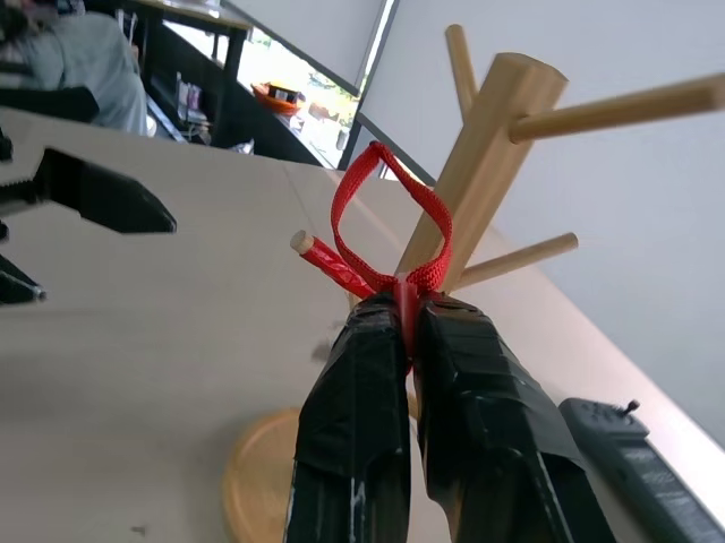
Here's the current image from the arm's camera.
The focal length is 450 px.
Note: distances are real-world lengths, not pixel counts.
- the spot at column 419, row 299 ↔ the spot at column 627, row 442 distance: 17.1 in.
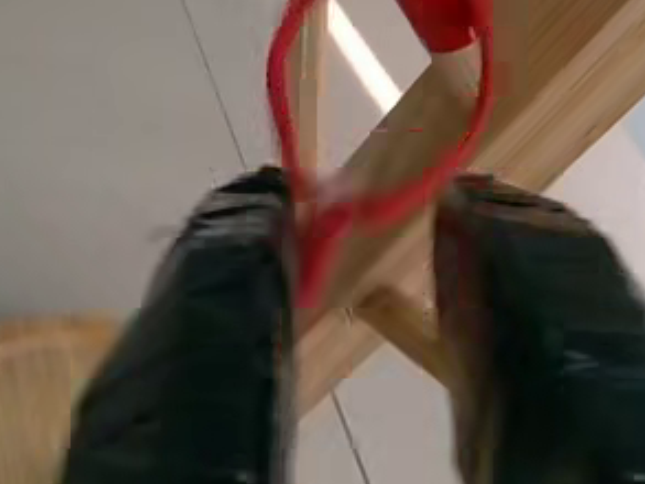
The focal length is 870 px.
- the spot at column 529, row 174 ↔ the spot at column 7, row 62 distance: 9.8 in.
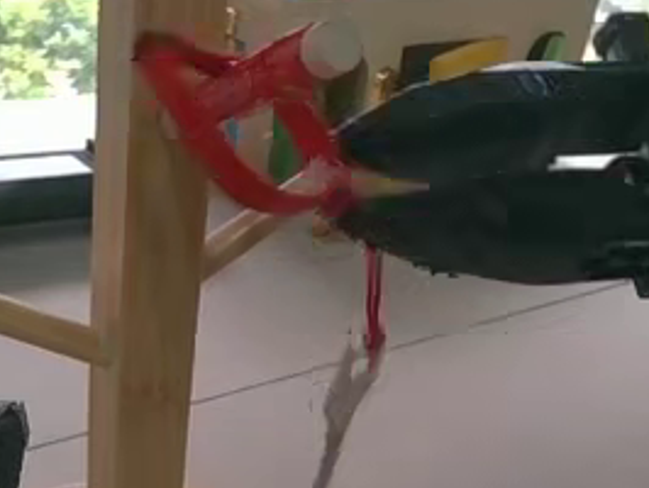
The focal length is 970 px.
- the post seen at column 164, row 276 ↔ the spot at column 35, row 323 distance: 1.2 in.
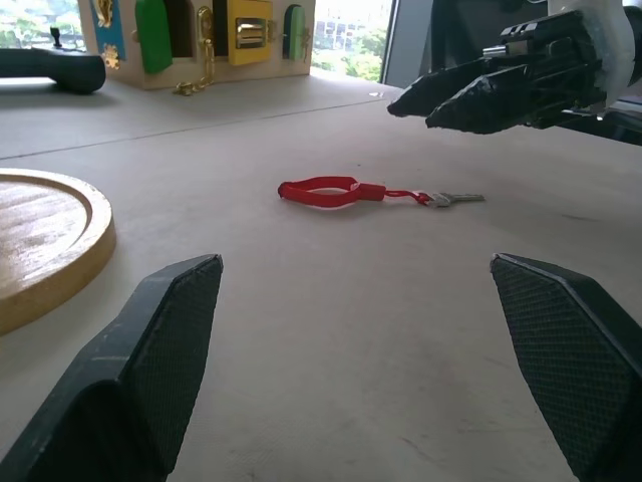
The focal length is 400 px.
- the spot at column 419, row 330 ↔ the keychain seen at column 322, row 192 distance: 4.9 in.
